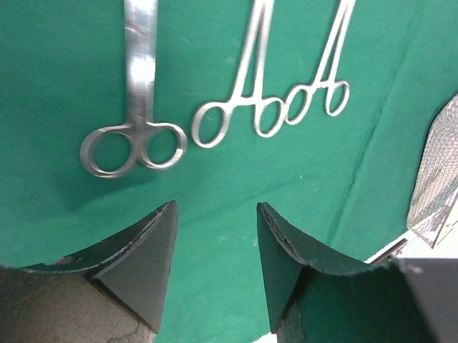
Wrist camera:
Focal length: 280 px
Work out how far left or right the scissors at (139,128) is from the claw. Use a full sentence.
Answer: Relative to the jaws, the side-to-side position of the scissors at (139,128) is 0.040 m to the left.
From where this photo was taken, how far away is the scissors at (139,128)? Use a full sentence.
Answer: From the viewpoint of this photo, the scissors at (139,128) is 0.141 m away.
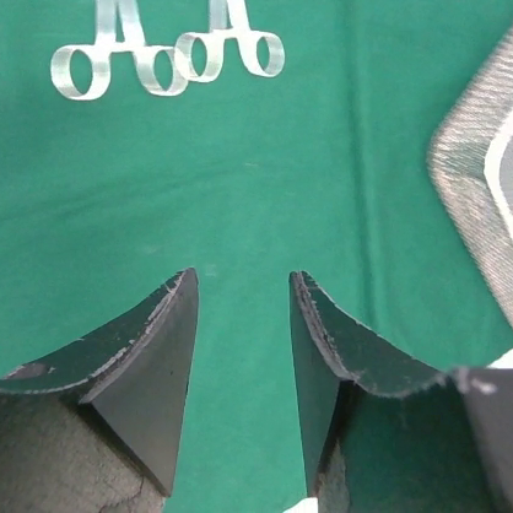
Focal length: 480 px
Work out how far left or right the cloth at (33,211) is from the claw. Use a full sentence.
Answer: Relative to the jaws, the side-to-side position of the cloth at (33,211) is 0.116 m to the left.
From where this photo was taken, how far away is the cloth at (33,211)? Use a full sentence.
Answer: From the viewpoint of this photo, the cloth at (33,211) is 0.253 m away.
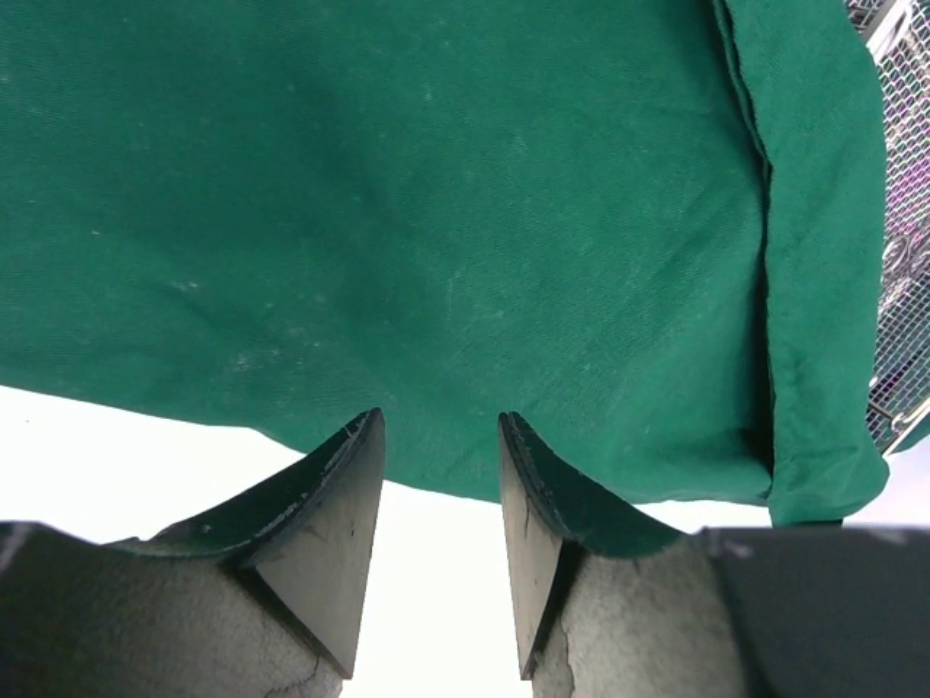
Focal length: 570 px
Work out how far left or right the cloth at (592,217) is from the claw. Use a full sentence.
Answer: Relative to the jaws, the side-to-side position of the cloth at (592,217) is 0.047 m to the right.
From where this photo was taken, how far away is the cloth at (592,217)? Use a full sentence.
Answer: From the viewpoint of this photo, the cloth at (592,217) is 0.189 m away.
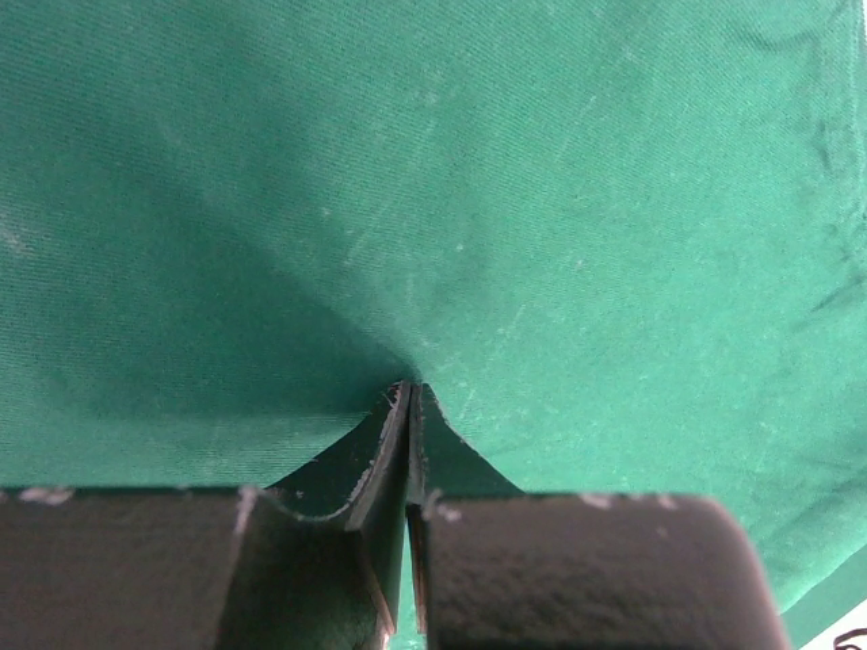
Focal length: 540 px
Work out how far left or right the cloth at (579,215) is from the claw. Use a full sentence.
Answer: Relative to the jaws, the side-to-side position of the cloth at (579,215) is 0.044 m to the right.
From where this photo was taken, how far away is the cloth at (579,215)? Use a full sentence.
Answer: From the viewpoint of this photo, the cloth at (579,215) is 0.143 m away.
